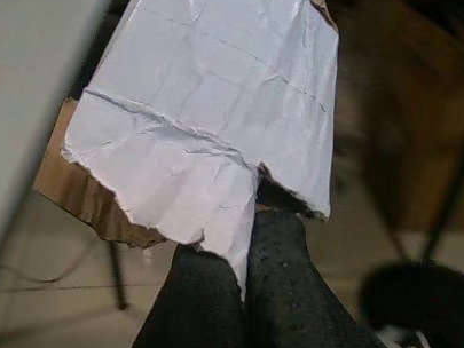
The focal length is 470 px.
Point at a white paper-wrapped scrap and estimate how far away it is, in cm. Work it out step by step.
Position in the image: (210, 92)
Opposite edges: (111, 40), (330, 157)
Apparent span = √((330 - 111)² + (157 - 40)²) = 248 px
Physical span ≈ 5.4 cm
Distance = focal length × physical span / apparent span = 470 × 5.4 / 248 = 10.2 cm
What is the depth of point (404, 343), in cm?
89.0
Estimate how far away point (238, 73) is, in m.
0.10
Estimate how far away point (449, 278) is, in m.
0.83
